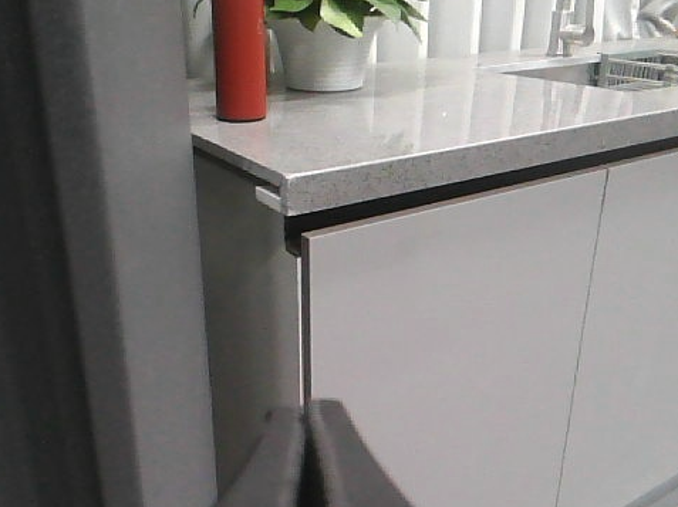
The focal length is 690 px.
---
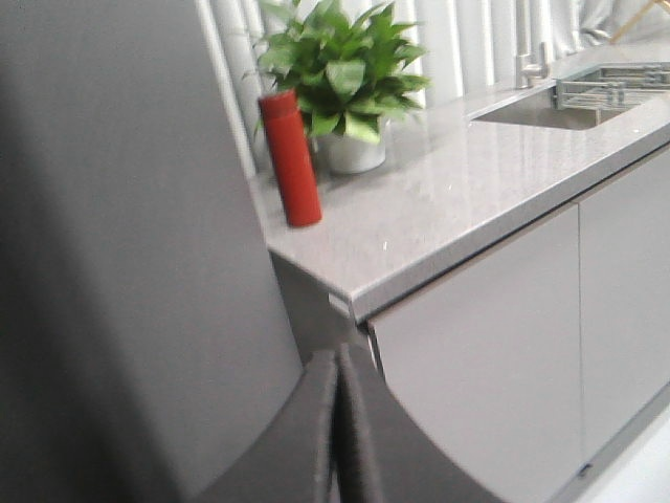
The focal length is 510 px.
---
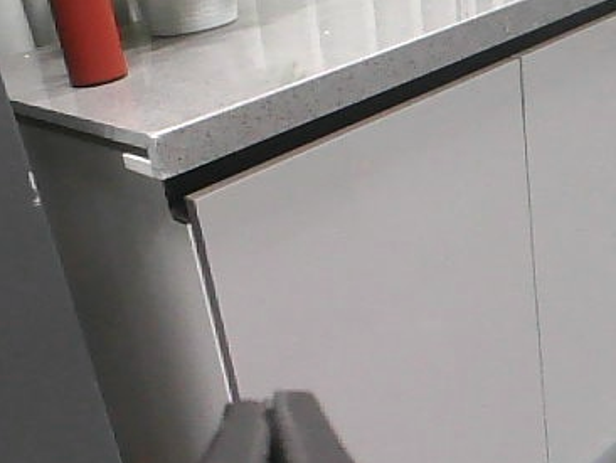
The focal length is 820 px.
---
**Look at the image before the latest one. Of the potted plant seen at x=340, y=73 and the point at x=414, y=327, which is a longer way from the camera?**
potted plant seen at x=340, y=73

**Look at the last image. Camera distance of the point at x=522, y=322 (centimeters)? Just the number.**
118.5

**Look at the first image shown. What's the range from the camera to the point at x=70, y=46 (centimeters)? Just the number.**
18.7

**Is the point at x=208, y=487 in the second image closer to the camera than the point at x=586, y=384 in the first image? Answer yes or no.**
Yes

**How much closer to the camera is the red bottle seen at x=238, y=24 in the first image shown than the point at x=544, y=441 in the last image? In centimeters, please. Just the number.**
41.5

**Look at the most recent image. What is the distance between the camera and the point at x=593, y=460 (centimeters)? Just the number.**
130.5

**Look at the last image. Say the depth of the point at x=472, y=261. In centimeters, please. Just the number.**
106.6

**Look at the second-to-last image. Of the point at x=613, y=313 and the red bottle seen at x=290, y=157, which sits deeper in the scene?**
point at x=613, y=313

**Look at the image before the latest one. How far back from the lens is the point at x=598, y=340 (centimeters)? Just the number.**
107.5

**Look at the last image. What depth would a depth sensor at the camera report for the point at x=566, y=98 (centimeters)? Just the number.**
112.2

